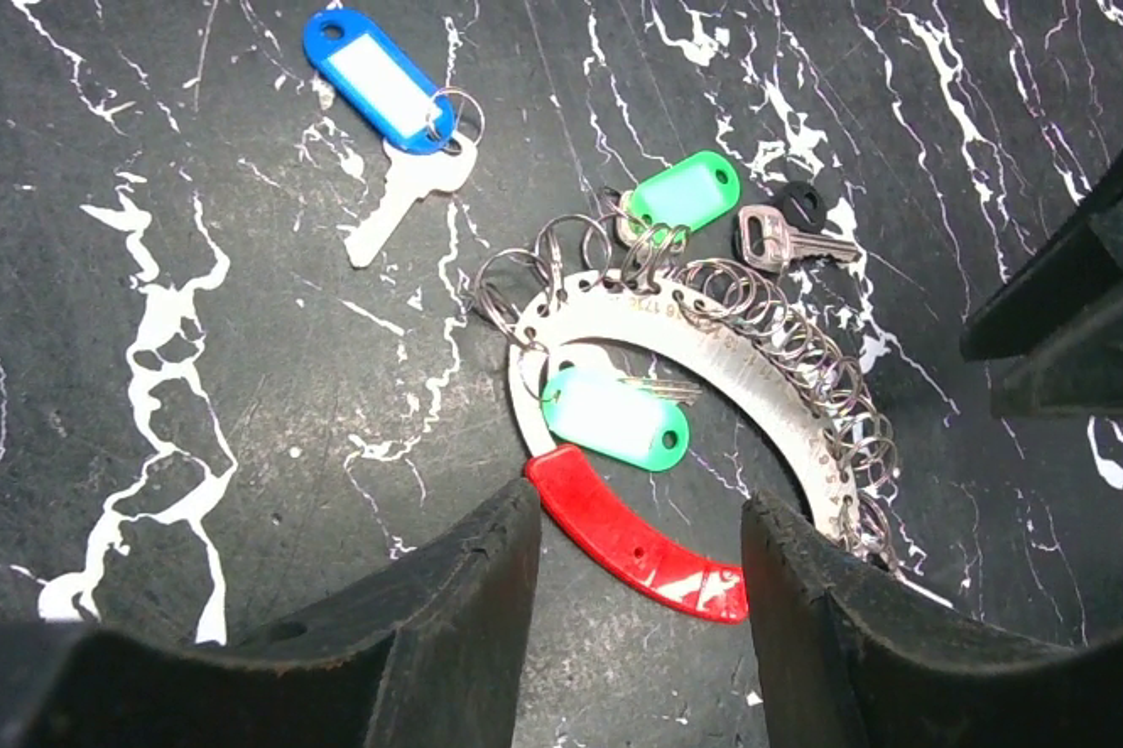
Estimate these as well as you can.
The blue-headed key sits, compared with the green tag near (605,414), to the left in the photo.
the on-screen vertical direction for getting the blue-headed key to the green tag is down
